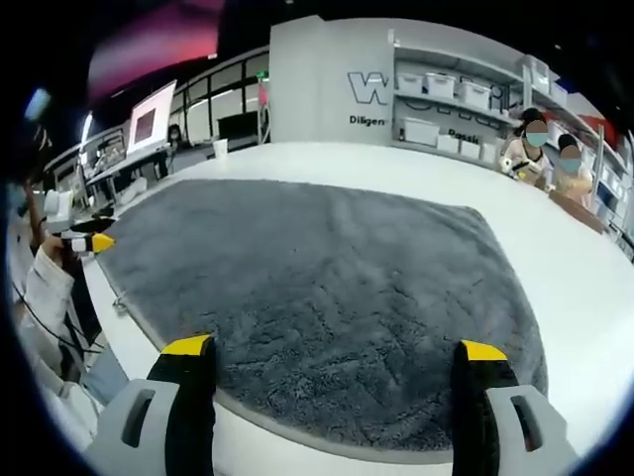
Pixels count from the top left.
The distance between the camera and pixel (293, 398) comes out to 8.5 centimeters.
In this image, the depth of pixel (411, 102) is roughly 201.4 centimeters.
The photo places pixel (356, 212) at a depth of 26.5 centimeters.
